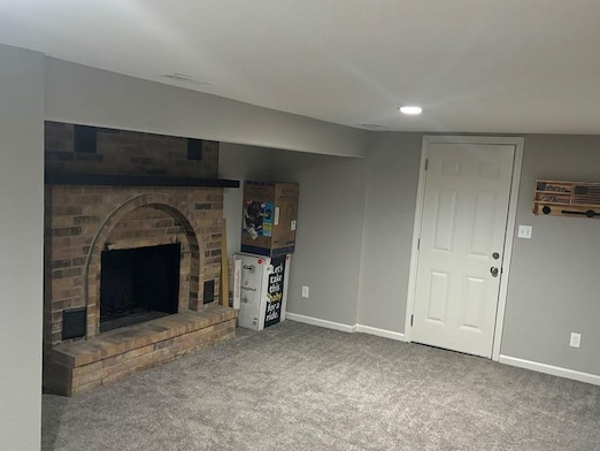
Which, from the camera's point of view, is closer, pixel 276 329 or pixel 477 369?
pixel 477 369

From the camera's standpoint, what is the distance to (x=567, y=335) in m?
4.43

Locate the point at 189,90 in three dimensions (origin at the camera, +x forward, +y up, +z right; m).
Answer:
(3.14, 0.76, -0.63)

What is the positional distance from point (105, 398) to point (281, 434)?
4.01 feet

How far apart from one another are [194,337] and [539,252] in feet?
9.75

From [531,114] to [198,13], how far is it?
2366 mm

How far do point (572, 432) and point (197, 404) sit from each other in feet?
8.16

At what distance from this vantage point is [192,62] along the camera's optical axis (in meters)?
2.33

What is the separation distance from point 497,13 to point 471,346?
3.99m

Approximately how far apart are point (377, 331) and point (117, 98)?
3506mm

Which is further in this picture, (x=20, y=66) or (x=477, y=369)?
(x=477, y=369)

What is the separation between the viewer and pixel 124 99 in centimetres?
282

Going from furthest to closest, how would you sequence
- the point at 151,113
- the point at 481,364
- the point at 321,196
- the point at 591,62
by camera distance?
the point at 321,196, the point at 481,364, the point at 151,113, the point at 591,62

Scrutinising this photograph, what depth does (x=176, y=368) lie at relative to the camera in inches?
164

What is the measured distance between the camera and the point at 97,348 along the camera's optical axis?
3.77 m

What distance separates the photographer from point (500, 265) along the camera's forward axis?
470 cm

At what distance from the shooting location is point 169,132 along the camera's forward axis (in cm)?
309

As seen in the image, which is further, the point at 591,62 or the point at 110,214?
the point at 110,214

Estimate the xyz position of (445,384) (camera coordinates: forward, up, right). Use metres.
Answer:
(4.18, -1.24, 1.13)

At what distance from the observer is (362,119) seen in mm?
4016

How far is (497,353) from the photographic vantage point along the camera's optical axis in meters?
4.75

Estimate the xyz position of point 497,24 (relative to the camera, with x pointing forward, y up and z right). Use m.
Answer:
(1.49, 0.55, 0.54)

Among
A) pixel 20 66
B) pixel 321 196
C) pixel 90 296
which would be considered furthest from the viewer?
pixel 321 196
